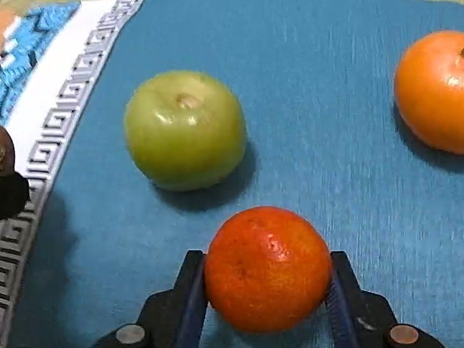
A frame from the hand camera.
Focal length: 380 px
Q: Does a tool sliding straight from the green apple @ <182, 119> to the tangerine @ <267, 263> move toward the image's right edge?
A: yes
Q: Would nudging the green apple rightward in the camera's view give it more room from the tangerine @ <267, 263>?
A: no
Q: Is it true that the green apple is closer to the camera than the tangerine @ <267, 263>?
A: no
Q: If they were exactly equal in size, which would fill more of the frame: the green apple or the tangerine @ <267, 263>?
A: the tangerine
